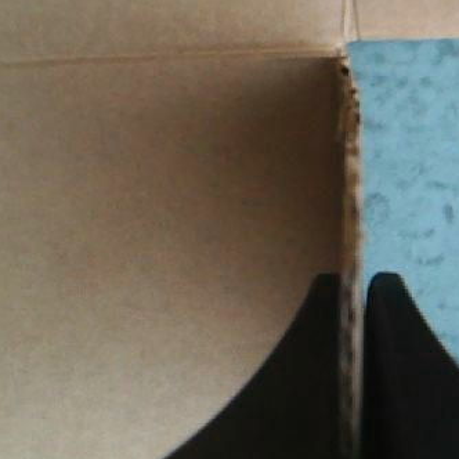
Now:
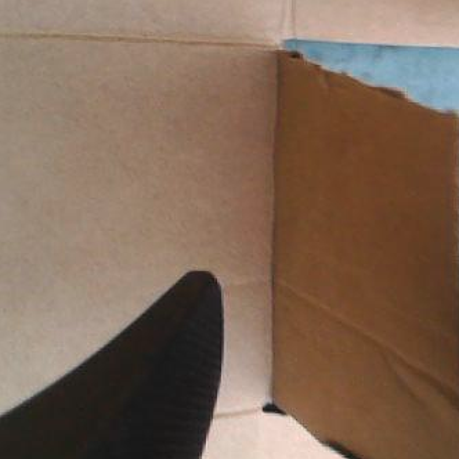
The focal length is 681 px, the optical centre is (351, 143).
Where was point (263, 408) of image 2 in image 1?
hidden
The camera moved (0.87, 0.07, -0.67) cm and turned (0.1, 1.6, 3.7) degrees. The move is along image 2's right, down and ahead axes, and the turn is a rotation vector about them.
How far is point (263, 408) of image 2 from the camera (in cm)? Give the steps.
Match in image 1: hidden, so can't triangulate
Estimated depth ≈ 19.1 cm
